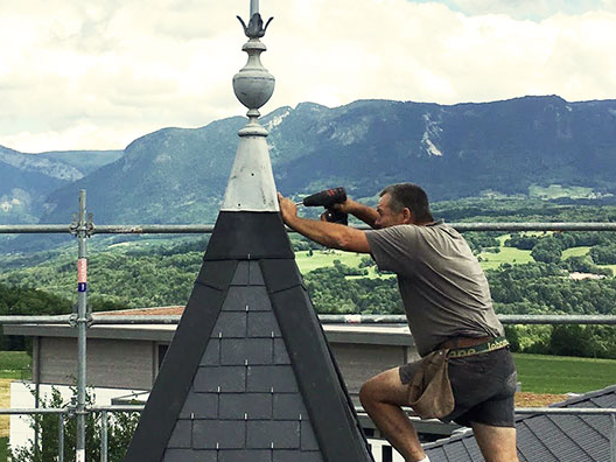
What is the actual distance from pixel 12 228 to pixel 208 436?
12.0 ft

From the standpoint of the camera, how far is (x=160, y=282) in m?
53.0

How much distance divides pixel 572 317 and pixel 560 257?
70.4m

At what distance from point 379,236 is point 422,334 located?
0.58 m

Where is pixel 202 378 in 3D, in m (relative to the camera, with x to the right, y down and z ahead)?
(-0.53, 0.74, 4.46)

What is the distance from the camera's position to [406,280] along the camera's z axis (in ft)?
14.9

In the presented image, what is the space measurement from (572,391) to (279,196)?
55759 mm

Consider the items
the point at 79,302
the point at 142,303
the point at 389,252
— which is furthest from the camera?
the point at 142,303

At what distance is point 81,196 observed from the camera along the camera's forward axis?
24.1ft

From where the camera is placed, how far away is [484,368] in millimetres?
4548

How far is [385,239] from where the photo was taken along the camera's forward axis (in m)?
4.41

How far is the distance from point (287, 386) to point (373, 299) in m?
44.4

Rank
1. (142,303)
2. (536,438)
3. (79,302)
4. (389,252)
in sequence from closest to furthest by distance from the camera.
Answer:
(389,252) → (79,302) → (536,438) → (142,303)

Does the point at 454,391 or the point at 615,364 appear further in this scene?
the point at 615,364

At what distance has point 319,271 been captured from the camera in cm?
6145

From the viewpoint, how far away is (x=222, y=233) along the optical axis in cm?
475

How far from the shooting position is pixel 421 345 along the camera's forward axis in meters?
4.61

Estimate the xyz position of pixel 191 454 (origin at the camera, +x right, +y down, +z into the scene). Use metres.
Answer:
(-0.57, 1.09, 4.35)

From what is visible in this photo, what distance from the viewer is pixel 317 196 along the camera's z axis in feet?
15.4

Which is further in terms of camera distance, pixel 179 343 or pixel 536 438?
pixel 536 438

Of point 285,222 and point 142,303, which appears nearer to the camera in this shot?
point 285,222

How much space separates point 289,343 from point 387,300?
1744 inches

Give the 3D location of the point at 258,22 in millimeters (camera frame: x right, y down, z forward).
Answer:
(-291, -1221, 5222)
